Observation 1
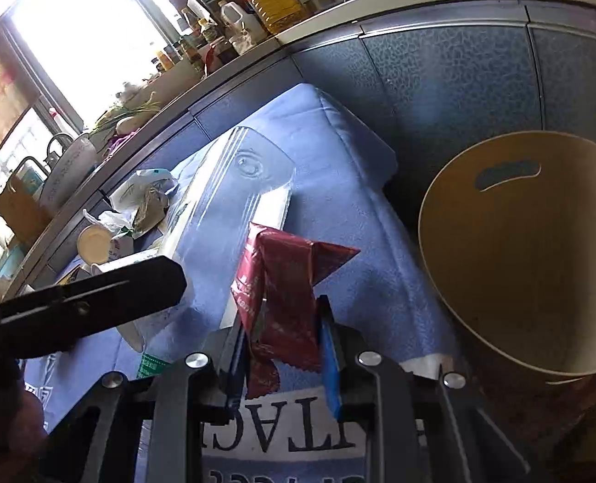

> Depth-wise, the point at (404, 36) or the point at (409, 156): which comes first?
the point at (404, 36)
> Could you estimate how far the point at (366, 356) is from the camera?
roughly 3.2 inches
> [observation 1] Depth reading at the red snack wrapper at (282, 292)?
roughly 4.1 inches
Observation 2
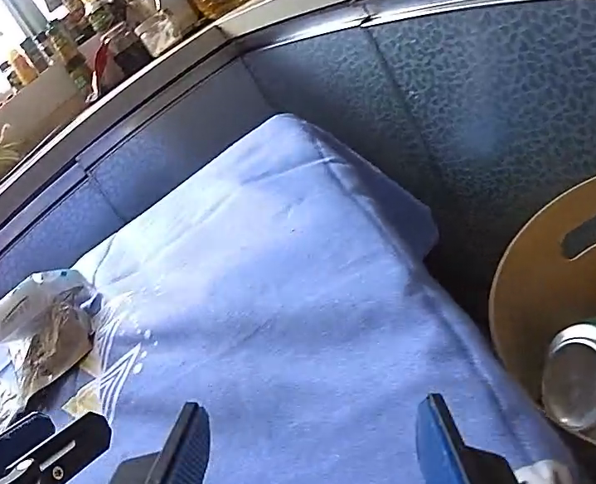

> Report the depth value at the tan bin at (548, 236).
roughly 11.8 inches
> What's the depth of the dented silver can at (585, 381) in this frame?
roughly 8.9 inches
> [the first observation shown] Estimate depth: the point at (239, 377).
roughly 3.2 inches
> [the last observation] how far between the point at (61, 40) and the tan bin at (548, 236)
roughly 53.1 inches
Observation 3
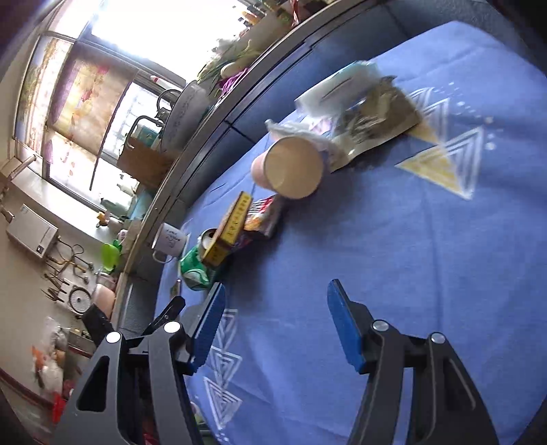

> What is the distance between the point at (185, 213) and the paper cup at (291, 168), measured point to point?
roughly 27.6 inches
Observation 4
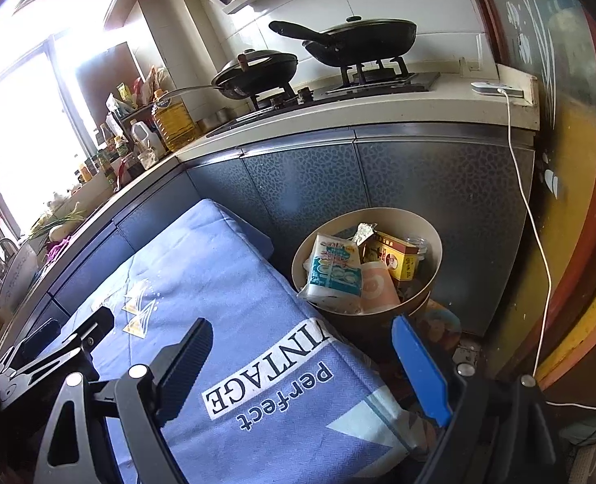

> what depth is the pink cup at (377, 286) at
roughly 11.8 inches
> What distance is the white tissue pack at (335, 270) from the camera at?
roughly 11.5 inches
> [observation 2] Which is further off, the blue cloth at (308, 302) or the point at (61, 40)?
the point at (61, 40)
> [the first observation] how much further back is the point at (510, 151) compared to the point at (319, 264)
roughly 3.0 inches
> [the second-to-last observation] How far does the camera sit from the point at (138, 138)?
roughly 40.2 inches
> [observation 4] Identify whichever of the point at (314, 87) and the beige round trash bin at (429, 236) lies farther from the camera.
the point at (314, 87)
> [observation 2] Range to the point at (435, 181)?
roughly 30.2 inches
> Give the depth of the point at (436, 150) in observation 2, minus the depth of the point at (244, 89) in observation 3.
6.4 inches
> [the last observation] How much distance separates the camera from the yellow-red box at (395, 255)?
roughly 12.8 inches
